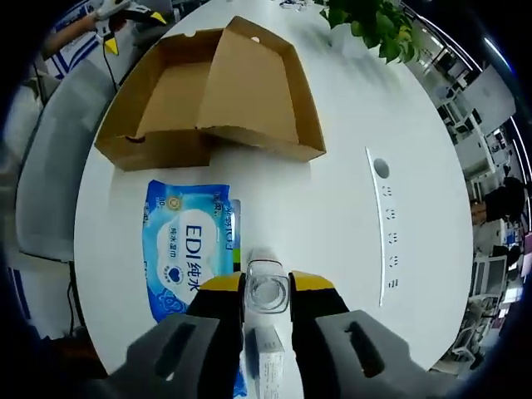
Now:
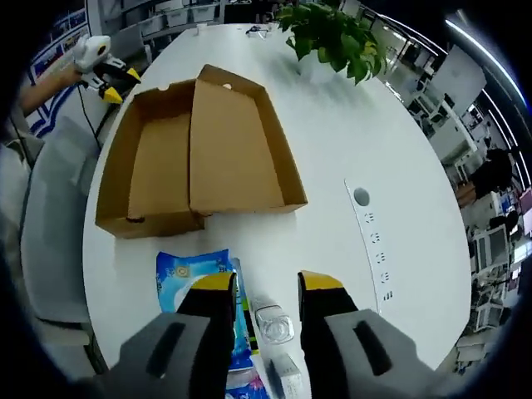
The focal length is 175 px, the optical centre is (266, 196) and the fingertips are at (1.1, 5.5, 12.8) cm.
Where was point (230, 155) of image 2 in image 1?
[249, 92]
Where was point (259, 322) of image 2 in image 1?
[249, 278]
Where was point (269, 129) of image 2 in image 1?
[293, 78]
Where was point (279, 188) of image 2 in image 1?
[296, 131]
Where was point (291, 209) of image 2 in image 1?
[306, 157]
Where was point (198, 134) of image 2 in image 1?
[218, 70]
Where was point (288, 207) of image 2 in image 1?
[303, 150]
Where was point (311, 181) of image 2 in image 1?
[331, 138]
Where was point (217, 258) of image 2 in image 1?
[215, 193]
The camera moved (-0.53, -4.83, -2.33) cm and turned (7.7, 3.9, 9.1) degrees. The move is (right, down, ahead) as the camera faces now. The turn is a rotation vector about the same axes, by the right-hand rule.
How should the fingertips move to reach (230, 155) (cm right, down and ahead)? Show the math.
Match in image 1: (249, 92)
Lens distortion: too large to triangulate
Depth: about 25.3 cm
Right of the camera: about -5.4 cm
Down from the camera: about -6.2 cm
Offset = (right, down, depth) - fingertips = (-5.4, -6.2, 25.3) - (1.1, 5.5, 12.8) = (-6.5, -11.7, 12.5) cm
Would closing now pinch that exact spot? no
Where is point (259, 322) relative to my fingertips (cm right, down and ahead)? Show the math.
Match in image 1: (249, 278)
Lens distortion: too large to triangulate
Depth: about 13.6 cm
Right of the camera: about -0.7 cm
Down from the camera: about 12.1 cm
Offset = (right, down, depth) - fingertips = (-0.7, 12.1, 13.6) - (1.1, 5.5, 12.8) = (-1.8, 6.6, 0.8) cm
Would closing now pinch that exact spot? no
